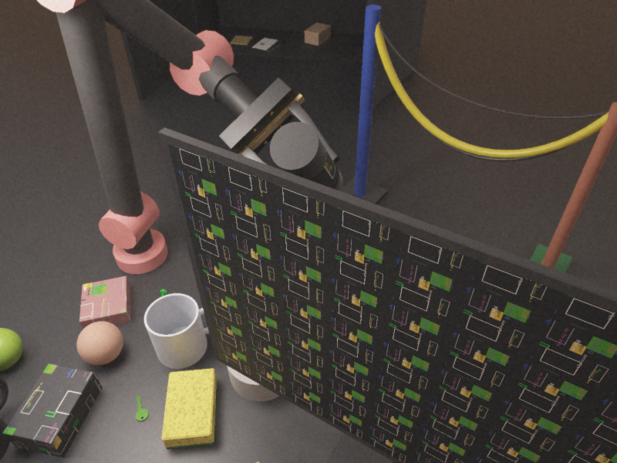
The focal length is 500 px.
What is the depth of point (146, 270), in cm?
92.3
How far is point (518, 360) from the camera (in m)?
0.355
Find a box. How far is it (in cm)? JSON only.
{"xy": [54, 410], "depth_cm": 68.5}
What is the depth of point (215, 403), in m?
0.732
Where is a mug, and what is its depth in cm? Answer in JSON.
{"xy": [173, 321], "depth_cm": 81.9}
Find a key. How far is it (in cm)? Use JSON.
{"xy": [140, 411], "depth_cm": 72.8}
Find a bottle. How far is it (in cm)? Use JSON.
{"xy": [305, 155], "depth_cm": 58.0}
